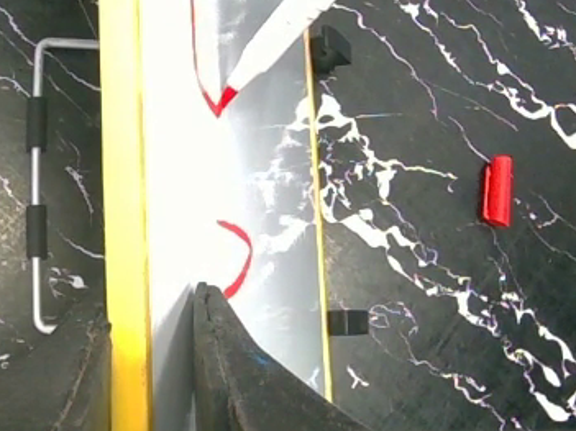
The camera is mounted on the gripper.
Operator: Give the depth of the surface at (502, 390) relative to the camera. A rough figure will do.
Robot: 44 cm
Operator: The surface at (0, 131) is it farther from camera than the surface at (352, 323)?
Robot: no
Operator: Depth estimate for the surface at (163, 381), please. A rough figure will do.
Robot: 12 cm
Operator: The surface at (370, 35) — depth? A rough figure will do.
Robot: 44 cm
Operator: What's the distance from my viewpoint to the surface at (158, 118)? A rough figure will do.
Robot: 13 cm
